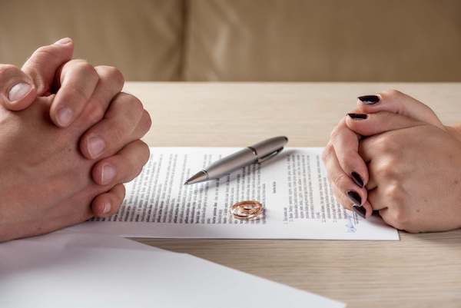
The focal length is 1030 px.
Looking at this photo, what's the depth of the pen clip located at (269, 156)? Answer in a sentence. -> The pen clip located at (269, 156) is at a depth of 32.8 inches.
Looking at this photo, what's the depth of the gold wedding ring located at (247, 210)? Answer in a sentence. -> The gold wedding ring located at (247, 210) is at a depth of 29.1 inches.
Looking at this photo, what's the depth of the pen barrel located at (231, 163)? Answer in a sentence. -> The pen barrel located at (231, 163) is at a depth of 31.7 inches.
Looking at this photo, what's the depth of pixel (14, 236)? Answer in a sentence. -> Pixel (14, 236) is at a depth of 27.6 inches.
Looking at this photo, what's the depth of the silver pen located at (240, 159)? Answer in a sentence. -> The silver pen located at (240, 159) is at a depth of 32.0 inches.
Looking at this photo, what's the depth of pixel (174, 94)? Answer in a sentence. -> Pixel (174, 94) is at a depth of 39.2 inches.
